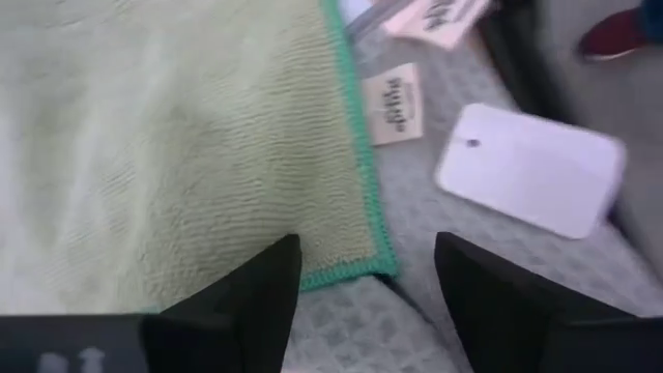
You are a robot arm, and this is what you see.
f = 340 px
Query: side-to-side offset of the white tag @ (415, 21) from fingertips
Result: 2.2 centimetres to the right
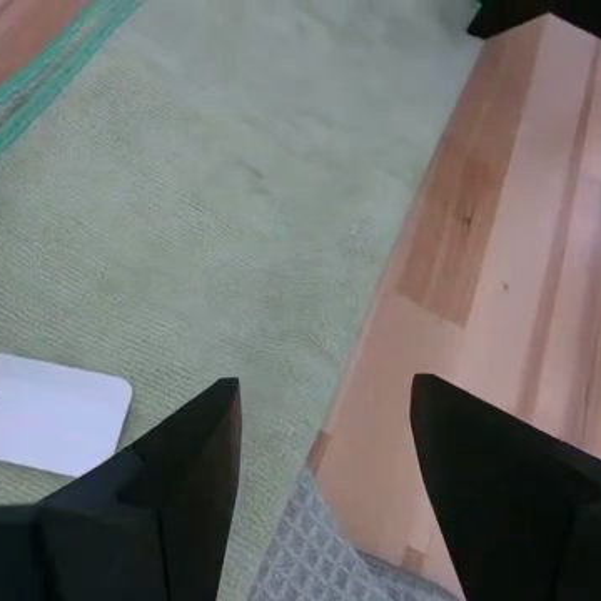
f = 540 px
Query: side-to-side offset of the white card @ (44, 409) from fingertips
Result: 8.9 centimetres to the left
